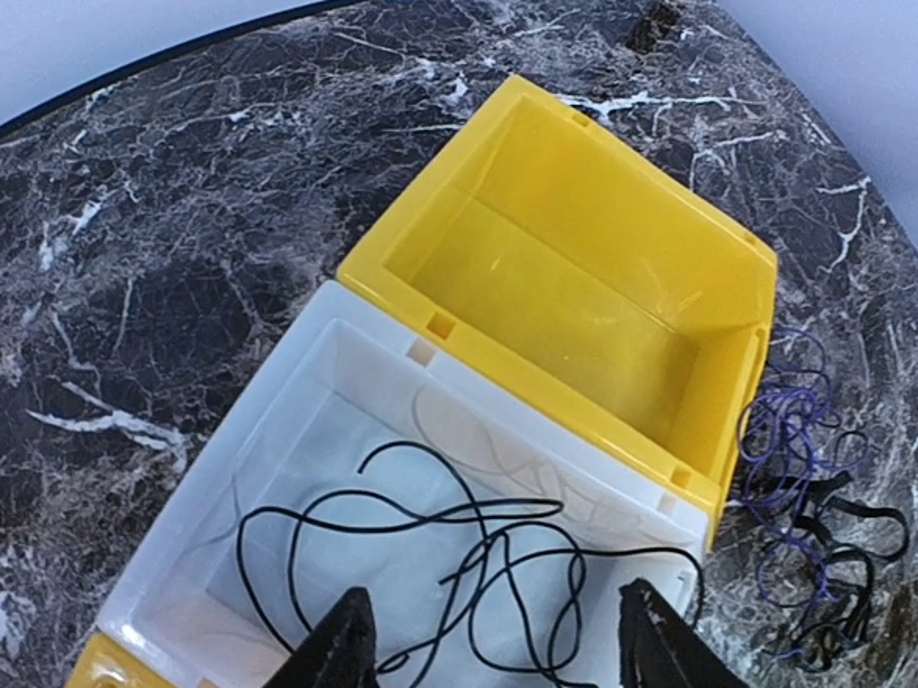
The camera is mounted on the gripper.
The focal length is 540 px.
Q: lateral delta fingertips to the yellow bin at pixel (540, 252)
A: Approximately 0.9 in to the right.
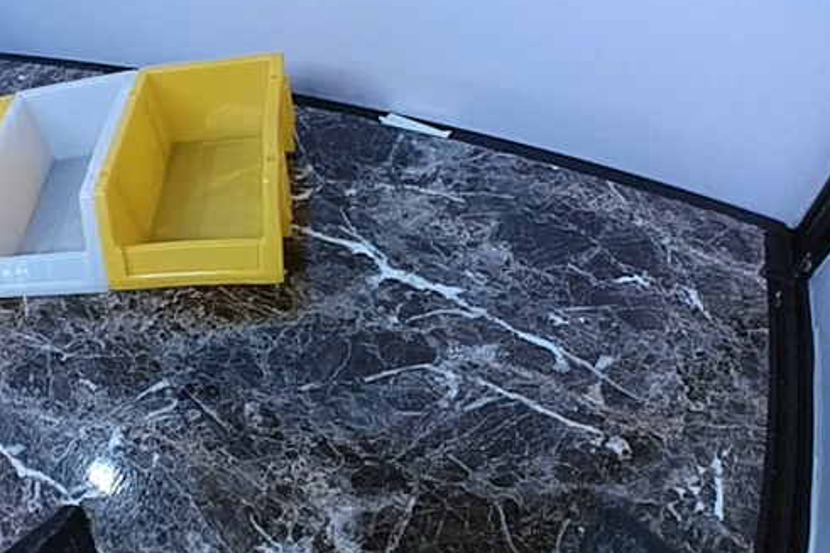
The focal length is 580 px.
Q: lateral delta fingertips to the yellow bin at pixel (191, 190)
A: Approximately 4.6 in to the left.
